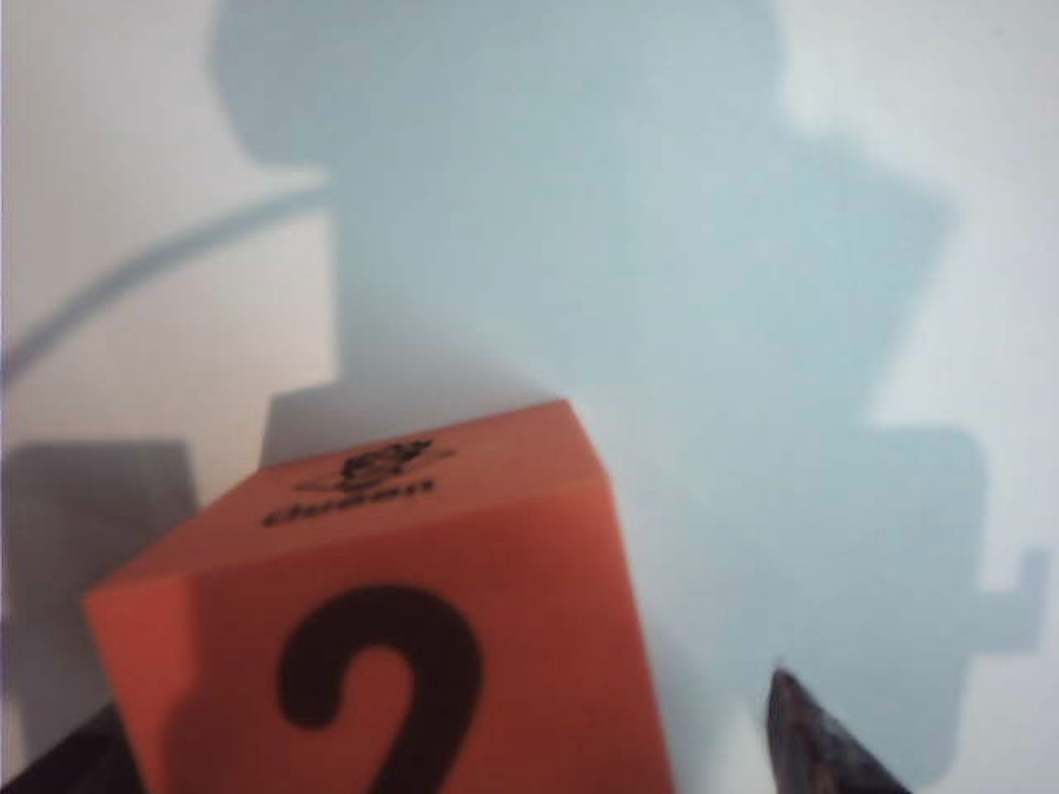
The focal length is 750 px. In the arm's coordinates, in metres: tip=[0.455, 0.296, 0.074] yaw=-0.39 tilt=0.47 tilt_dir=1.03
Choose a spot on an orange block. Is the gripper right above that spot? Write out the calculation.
Orange block: at (394, 616)
Spot straight below the gripper: (468, 687)
Offset right in the image ≈ -0.007 m
Offset up in the image ≈ 0.019 m
Image right, in the arm's axes = (cos(yaw), sin(yaw)) = (cos(-0.39), sin(-0.39)) = (0.925, -0.380)
Image up, in the arm's axes = (-sin(yaw), cos(yaw)) = (0.380, 0.925)
Move = offset right × image right + offset up × image up = -0.007 × (0.925, -0.380) + 0.019 × (0.380, 0.925) = (0.001, 0.020) m
Goal = tip + move = (0.455, 0.296) + (0.001, 0.020) = (0.456, 0.316) m
Length of the move = √(0.001² + 0.020²) = 0.02002 m
Lined up (within 0.02 m)? 0.02002 ≥ 0.02, so no
